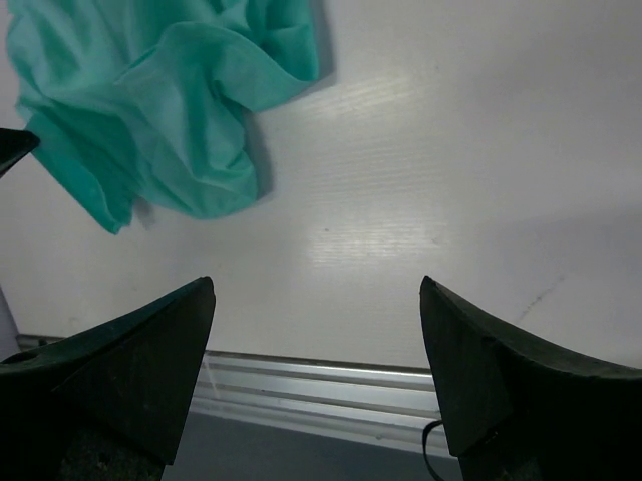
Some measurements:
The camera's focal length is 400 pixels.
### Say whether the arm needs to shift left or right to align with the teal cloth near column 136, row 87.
left

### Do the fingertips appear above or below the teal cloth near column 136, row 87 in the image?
below

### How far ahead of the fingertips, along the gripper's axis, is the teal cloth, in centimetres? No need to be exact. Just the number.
20

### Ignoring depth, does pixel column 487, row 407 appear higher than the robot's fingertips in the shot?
no

